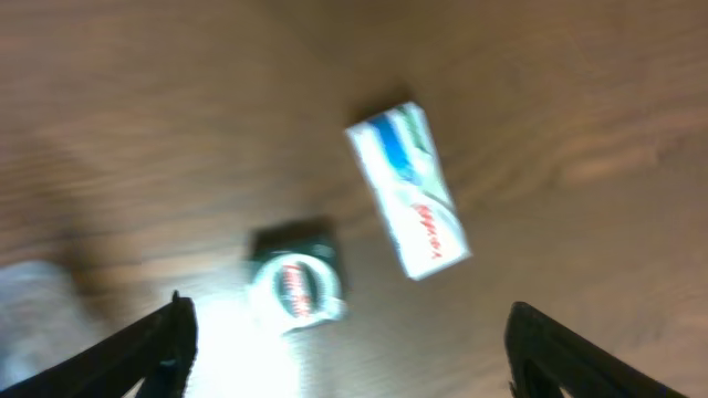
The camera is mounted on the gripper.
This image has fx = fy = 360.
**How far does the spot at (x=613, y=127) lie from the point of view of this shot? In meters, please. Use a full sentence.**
The spot at (x=613, y=127) is at a depth of 0.308 m.

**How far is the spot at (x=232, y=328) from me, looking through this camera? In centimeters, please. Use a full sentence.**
The camera sees the spot at (x=232, y=328) at a depth of 28.2 cm.

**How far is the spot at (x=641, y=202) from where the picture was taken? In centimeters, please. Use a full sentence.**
The spot at (x=641, y=202) sits 32.4 cm from the camera.

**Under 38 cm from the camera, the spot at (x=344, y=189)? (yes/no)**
yes

